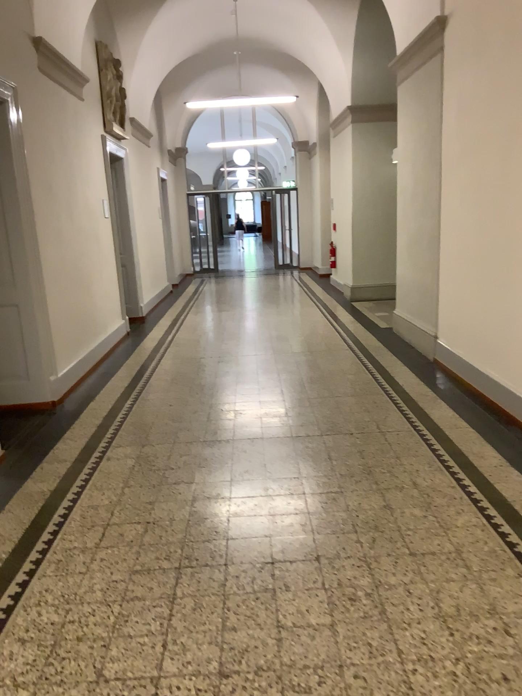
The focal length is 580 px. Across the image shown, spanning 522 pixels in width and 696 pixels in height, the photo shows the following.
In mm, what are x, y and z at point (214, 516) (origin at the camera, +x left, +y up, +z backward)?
(236, -853, -2896)

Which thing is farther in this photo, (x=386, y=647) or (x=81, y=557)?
(x=81, y=557)

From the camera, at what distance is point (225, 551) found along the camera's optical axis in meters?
2.58

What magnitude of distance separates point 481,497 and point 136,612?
5.84 feet

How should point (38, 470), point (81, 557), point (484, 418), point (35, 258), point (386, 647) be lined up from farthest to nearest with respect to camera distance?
point (35, 258)
point (484, 418)
point (38, 470)
point (81, 557)
point (386, 647)

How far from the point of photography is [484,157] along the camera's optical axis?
13.7 feet

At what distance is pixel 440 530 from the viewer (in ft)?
8.77

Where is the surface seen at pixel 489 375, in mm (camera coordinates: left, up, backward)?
(-1728, -222, -4406)

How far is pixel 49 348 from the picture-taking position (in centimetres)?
475

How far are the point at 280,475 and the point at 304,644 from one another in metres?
1.34

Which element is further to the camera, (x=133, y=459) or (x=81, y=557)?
(x=133, y=459)

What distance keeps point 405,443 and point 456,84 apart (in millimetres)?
2713

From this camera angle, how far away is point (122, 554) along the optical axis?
2596 millimetres

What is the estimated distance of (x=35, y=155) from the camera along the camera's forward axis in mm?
4727

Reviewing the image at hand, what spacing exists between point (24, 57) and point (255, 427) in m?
3.34

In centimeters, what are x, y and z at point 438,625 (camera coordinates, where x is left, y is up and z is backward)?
(-63, -100, -207)

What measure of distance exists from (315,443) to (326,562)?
1.33m

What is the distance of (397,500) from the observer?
2.97 meters

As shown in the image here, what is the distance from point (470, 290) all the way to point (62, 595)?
3.58m

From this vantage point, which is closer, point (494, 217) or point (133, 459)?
point (133, 459)

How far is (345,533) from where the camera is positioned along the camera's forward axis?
106 inches

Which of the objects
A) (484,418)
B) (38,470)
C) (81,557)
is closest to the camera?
(81,557)

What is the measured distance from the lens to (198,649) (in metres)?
2.01
